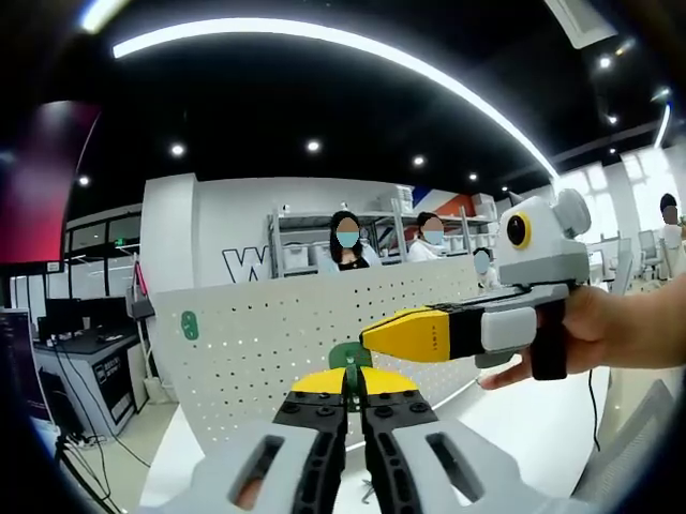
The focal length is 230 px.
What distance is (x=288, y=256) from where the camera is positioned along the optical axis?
2.22 metres

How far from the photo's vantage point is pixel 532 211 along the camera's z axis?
0.12 meters

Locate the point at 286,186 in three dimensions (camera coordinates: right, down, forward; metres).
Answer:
(-0.840, -1.023, 2.878)

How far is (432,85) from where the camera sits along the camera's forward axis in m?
1.86

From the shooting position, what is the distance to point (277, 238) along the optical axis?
208.9cm

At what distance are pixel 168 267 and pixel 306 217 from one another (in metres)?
1.65

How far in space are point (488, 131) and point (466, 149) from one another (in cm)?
54.1

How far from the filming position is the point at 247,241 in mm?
2561

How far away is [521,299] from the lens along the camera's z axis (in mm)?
97

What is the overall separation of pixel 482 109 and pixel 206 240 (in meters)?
3.42

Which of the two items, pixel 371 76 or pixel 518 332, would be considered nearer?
pixel 518 332

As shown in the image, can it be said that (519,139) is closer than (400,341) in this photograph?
No

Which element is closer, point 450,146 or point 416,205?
point 450,146

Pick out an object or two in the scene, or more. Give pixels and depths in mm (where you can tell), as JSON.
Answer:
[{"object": "white tabletop", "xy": [536, 428]}, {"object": "white perforated panel", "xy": [268, 343], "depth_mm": 323}]

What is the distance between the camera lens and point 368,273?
408 millimetres

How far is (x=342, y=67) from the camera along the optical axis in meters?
1.62

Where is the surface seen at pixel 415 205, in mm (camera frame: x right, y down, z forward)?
(1181, -1014, 3813)

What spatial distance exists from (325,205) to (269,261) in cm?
110.4
